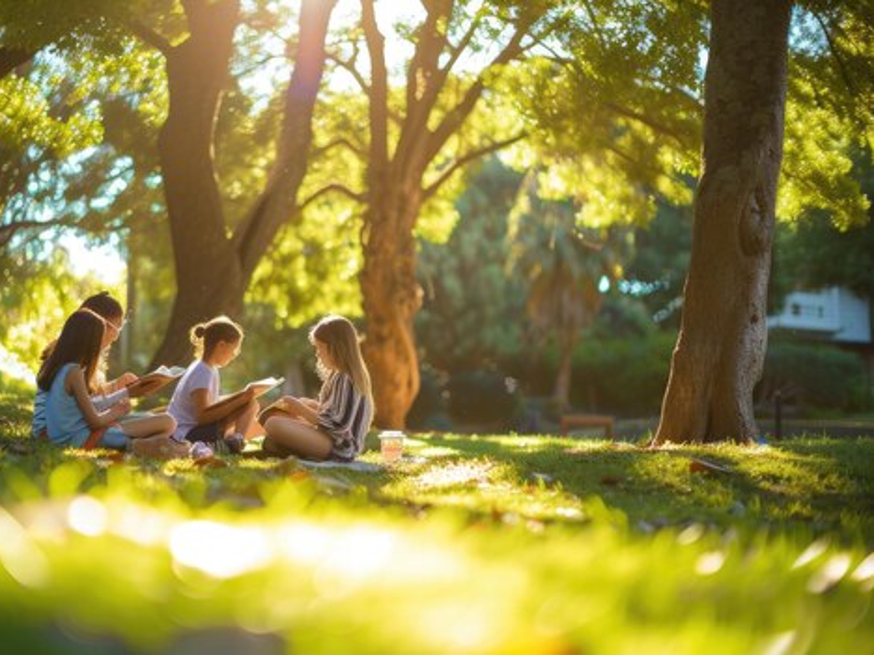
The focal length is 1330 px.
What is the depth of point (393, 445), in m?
12.055
